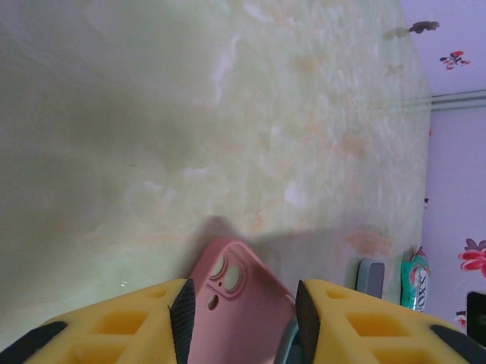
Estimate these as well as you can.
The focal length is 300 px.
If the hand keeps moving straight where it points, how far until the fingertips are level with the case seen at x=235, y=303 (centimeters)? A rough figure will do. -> 4 centimetres
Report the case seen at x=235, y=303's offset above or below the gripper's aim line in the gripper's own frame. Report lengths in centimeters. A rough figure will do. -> down 7 centimetres
